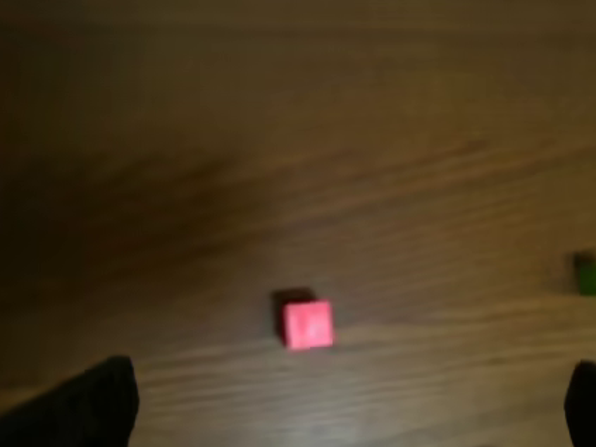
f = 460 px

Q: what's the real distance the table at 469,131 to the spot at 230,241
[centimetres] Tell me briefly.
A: They're about 20.0 cm apart.
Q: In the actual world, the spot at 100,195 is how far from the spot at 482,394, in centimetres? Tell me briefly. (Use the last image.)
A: Straight line: 28.1 cm.
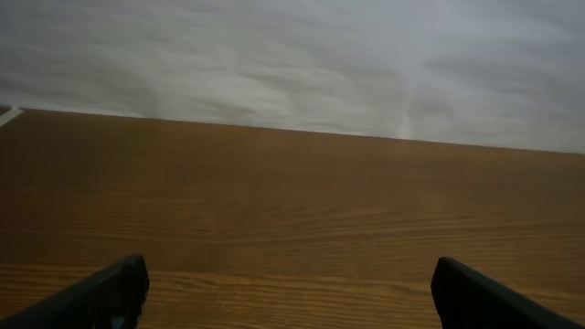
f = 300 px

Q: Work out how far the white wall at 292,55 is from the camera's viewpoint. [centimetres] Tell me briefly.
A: It's roughly 57.7 cm from the lens.
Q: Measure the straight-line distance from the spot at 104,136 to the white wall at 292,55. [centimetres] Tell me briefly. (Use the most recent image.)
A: The distance is about 38.9 cm.
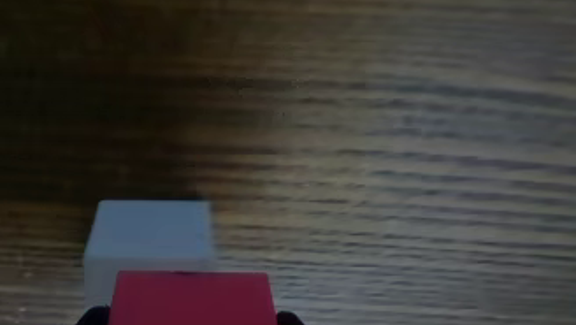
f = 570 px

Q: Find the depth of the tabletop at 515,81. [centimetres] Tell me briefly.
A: Its depth is about 13.9 cm.
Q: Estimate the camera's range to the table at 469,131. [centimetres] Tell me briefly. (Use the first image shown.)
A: I'd say 34.3 cm.
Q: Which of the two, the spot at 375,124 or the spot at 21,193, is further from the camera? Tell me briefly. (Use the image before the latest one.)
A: The spot at 375,124, it's more distant.
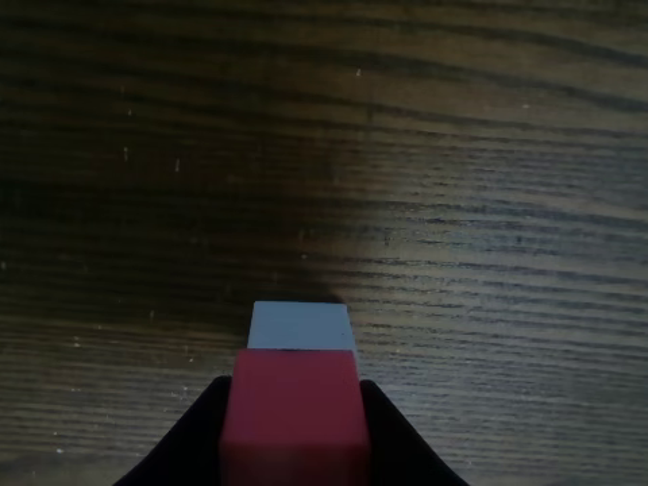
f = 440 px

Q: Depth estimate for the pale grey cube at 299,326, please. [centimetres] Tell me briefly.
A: That's 11.1 cm.
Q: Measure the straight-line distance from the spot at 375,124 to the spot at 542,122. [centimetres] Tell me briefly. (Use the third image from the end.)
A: Roughly 36.5 cm in a straight line.
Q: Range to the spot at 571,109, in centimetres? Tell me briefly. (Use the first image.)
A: The spot at 571,109 sits about 36.3 cm away.
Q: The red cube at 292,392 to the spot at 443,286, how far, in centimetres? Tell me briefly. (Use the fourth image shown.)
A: Looks like 5.9 cm.
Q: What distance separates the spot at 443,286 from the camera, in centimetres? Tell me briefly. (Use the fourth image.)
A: Close to 12.5 cm.
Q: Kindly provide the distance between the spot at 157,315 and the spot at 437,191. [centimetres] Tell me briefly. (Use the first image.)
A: Roughly 20.8 cm in a straight line.
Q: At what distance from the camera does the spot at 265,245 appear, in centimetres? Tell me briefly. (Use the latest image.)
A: Maybe 11.6 cm.
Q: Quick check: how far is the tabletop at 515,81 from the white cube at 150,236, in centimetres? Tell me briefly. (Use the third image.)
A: 8.9 cm or so.
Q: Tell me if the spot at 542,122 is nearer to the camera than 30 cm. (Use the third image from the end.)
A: nope
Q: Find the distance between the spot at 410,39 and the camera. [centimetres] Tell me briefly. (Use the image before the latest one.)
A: I'd say 13.1 cm.
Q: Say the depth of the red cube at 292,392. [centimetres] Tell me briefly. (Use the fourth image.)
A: Somewhere near 8.4 cm.
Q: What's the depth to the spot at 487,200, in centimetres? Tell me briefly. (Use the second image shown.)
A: 46.8 cm.
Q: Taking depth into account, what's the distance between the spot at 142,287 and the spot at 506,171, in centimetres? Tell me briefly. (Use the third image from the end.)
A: 66.8 cm
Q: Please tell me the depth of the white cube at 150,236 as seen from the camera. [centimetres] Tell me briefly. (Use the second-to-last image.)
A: 11.5 cm from the camera.
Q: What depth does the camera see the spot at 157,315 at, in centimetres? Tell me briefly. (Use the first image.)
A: Close to 28.4 cm.
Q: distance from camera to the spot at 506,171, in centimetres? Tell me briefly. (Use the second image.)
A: The camera is 56.7 cm from the spot at 506,171.
